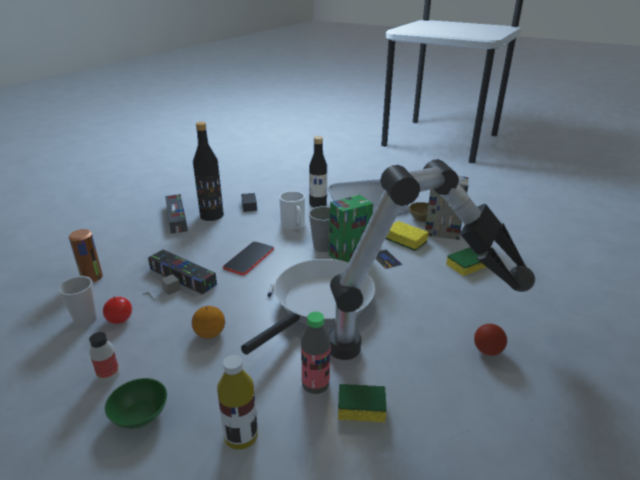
- farther from viewpoint the box near column 183, row 271 vs the mug near column 292, row 209: mug
- the box near column 183, row 271 distance from the mug near column 292, row 209 (feet): 1.3
- distance camera to the bottle near column 315, row 355 (feet): 3.0
- the sponge near column 464, row 262 distance from viewpoint (feet): 4.2
- 3D distance between the sponge near column 464, row 262 and the spot at pixel column 251, row 197 (feet): 2.3
